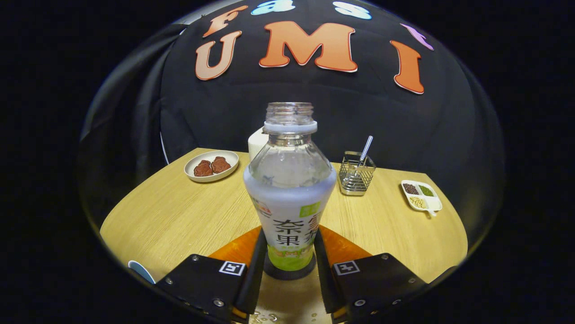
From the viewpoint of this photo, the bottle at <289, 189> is 7 cm away.
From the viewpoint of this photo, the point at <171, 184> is 36 cm away.
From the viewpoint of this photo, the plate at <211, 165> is 44 cm away.
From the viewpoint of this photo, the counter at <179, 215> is 25 cm away.
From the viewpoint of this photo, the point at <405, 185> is 36 cm away.
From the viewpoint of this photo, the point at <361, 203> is 33 cm away.
